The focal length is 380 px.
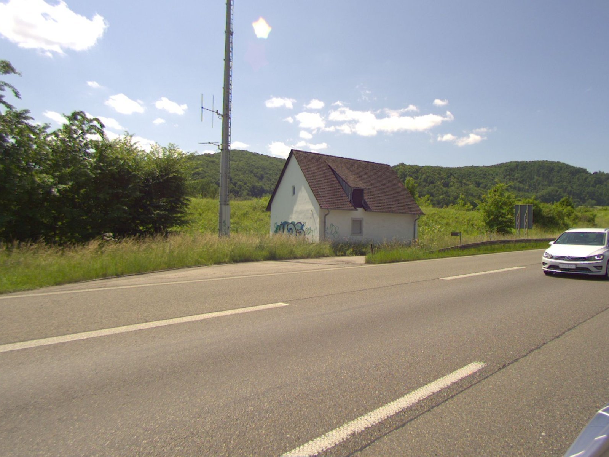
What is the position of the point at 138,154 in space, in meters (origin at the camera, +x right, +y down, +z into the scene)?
(-8.90, -3.80, 20.27)

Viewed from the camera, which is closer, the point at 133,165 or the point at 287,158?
the point at 133,165

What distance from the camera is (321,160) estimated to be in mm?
28343

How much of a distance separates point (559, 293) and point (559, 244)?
15.7ft

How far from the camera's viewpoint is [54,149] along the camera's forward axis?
17.5 meters

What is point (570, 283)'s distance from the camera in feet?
33.6

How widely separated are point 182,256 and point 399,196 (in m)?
19.5

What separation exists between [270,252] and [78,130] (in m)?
10.6

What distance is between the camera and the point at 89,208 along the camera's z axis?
18033 mm

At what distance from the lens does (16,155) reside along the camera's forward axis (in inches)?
623

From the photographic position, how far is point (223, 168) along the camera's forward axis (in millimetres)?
22943

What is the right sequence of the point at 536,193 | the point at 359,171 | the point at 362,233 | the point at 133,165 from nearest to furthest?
the point at 133,165, the point at 362,233, the point at 359,171, the point at 536,193

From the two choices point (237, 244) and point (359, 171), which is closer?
point (237, 244)

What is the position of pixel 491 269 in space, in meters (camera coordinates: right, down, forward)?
(6.71, 1.42, 13.52)

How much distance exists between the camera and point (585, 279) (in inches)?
433

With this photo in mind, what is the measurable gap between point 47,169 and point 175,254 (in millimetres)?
7982

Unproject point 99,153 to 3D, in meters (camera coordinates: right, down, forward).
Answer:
(-9.74, -3.42, 17.97)

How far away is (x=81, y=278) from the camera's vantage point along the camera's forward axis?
1121cm

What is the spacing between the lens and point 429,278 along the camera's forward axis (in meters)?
11.0

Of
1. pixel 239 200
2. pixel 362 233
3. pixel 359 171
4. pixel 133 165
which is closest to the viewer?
pixel 133 165

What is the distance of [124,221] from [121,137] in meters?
4.61

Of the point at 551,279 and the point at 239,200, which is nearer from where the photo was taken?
the point at 551,279

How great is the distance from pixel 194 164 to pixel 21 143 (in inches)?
359
